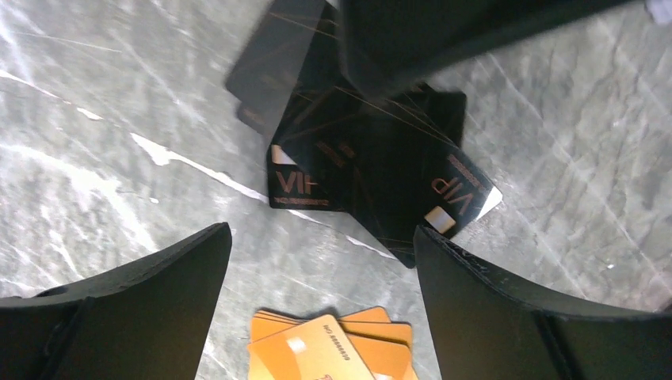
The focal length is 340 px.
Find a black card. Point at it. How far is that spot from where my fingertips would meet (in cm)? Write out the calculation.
Where the fingertips would meet: at (321, 232), depth ≈ 14.9 cm
Black card: at (391, 169), depth ≈ 14.8 cm
Forward = object depth - fingertip depth = 14.8 - 14.9 = -0.1 cm
Right of the fingertips ≈ 3.0 cm
Down from the fingertips ≈ -2.7 cm
Distance = √(forward² + right² + down²) = √((-0.1)² + 3.0² + (-2.7)²) = 4.0 cm
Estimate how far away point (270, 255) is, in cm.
17.7
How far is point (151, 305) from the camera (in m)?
0.086
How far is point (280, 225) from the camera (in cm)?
17.0
